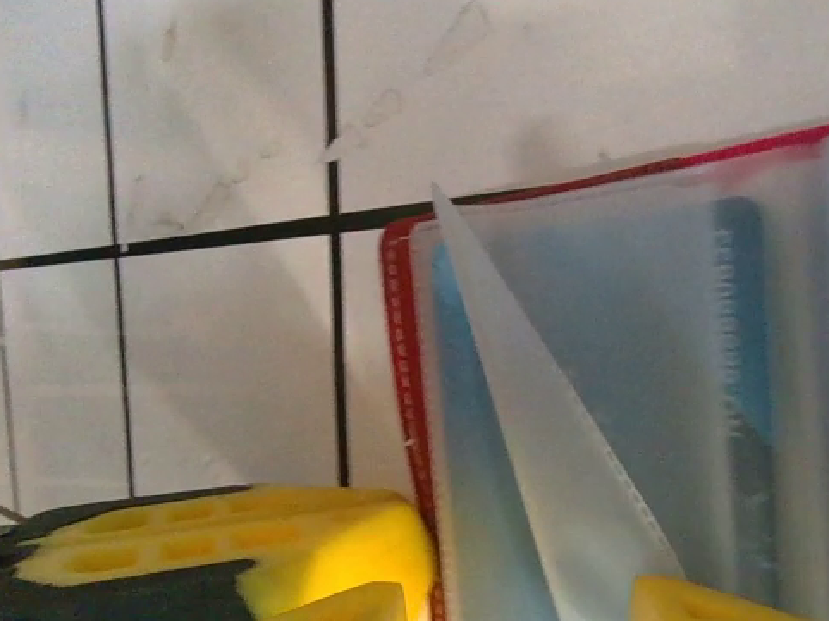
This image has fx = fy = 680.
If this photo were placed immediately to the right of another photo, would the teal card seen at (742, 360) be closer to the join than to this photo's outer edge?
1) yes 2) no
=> 2
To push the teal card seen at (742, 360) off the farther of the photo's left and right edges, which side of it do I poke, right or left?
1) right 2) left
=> 1
